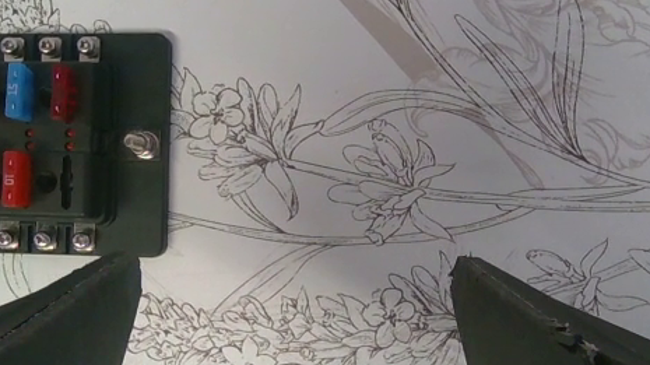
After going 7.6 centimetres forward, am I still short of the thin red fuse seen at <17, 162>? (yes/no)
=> No
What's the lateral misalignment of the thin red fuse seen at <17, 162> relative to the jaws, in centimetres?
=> Left by 9.2 centimetres
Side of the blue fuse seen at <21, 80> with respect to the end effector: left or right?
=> Left
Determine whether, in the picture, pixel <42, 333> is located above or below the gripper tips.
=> Below
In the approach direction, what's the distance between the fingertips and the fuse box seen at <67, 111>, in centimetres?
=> 6.3 centimetres
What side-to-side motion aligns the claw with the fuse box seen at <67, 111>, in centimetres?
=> Left by 7.6 centimetres
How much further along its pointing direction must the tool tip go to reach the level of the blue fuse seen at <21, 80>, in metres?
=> 0.070 metres
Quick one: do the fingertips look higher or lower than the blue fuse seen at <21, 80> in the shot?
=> Lower
